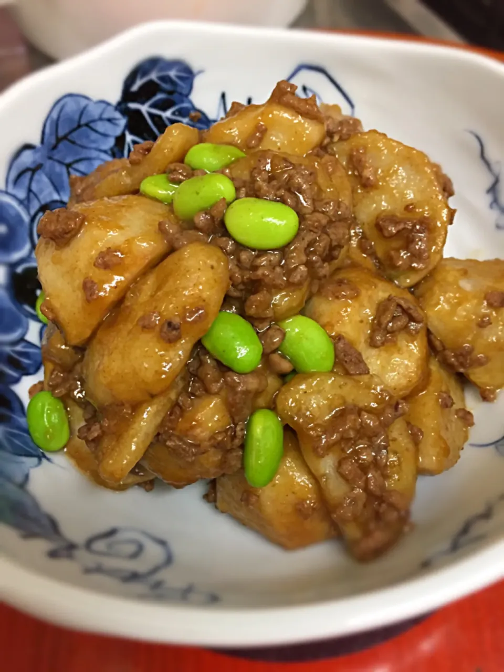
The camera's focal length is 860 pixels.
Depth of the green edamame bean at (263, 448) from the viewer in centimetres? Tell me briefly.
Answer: The range from the camera to the green edamame bean at (263, 448) is 17.0 cm.
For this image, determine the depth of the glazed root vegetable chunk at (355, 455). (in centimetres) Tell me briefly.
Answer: The distance from the camera to the glazed root vegetable chunk at (355, 455) is 17.2 cm.
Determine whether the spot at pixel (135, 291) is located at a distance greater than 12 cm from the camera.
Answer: Yes
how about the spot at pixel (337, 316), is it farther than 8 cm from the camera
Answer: Yes
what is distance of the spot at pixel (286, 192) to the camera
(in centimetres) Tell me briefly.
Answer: Seen from the camera, the spot at pixel (286, 192) lies at a depth of 17.6 cm.
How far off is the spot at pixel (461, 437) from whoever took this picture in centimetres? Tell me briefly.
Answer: The camera sees the spot at pixel (461, 437) at a depth of 19.3 cm.
